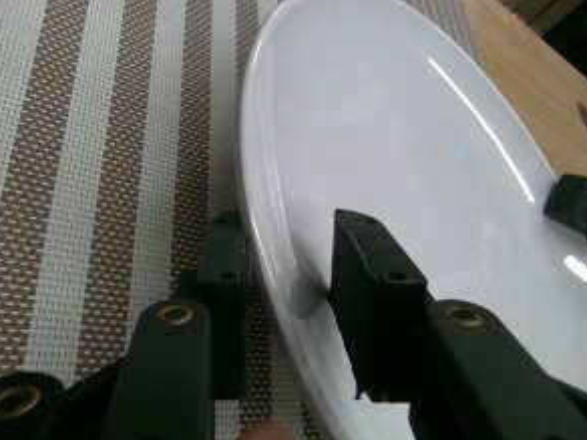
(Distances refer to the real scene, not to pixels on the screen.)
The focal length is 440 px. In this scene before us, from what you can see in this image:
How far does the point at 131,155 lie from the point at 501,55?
14.13 inches

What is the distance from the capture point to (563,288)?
0.702ft

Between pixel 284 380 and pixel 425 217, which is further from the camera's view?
pixel 425 217

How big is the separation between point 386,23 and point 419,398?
16.5cm

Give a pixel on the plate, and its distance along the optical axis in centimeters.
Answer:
(431, 163), 20.5 centimeters

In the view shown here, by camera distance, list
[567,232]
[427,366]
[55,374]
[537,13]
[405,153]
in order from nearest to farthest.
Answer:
1. [427,366]
2. [55,374]
3. [405,153]
4. [567,232]
5. [537,13]

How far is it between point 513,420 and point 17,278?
10.0 centimetres

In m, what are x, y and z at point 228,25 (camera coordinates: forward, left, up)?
(0.174, 0.027, 0.078)

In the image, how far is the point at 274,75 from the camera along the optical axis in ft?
0.436

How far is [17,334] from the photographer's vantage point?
9.2 centimetres

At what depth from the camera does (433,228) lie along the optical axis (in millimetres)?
193

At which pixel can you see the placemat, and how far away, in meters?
[77, 133], 0.117 meters

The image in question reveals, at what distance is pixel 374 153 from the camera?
184mm

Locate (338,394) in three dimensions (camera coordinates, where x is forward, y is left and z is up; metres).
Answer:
(0.088, -0.009, -0.035)

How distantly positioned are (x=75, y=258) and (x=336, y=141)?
10.3 centimetres

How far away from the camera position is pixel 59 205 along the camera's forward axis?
107 mm

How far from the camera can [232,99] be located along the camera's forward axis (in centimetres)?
16.0

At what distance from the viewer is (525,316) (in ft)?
0.653

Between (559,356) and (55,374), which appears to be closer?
(55,374)
